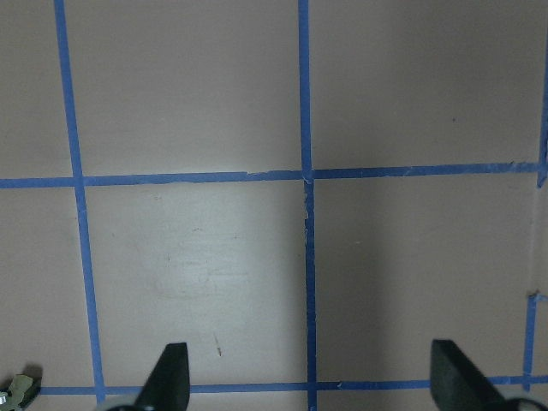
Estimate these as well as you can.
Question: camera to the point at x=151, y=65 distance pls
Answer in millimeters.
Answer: 398

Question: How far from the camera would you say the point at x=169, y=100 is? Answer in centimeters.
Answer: 40.3

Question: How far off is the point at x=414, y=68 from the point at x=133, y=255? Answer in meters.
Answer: 0.352

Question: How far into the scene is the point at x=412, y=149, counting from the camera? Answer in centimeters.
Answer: 40.7

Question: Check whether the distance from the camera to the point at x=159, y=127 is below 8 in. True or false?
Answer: false

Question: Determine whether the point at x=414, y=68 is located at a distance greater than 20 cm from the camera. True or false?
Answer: true

